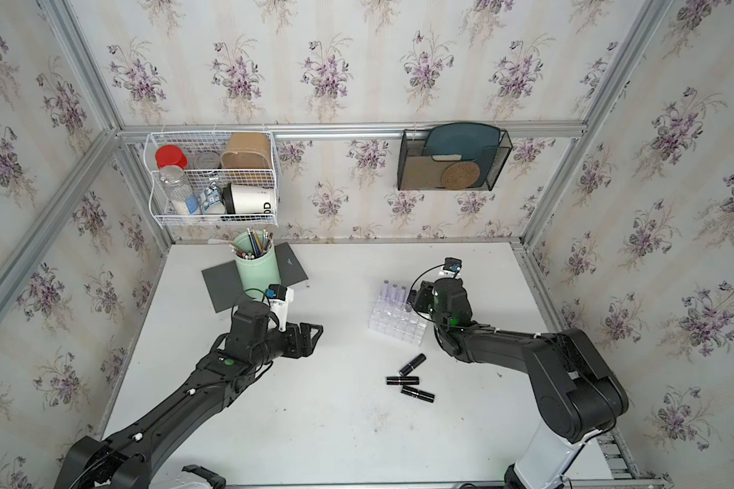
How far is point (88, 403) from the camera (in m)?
0.872
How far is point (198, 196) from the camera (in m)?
0.956
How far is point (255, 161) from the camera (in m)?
0.923
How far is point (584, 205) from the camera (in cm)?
102.6
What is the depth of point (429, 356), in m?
0.961
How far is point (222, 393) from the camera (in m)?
0.570
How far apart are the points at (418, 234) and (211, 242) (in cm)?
68.7
